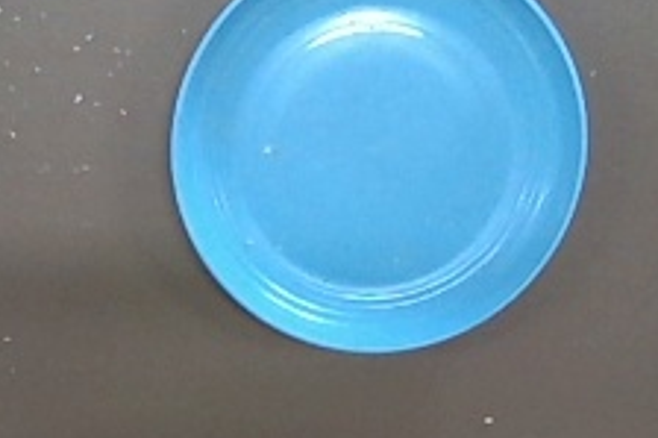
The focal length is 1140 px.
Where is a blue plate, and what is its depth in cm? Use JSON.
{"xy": [377, 121], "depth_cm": 55.4}
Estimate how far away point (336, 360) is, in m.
0.595
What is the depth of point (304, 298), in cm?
57.1
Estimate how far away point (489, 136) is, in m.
0.554
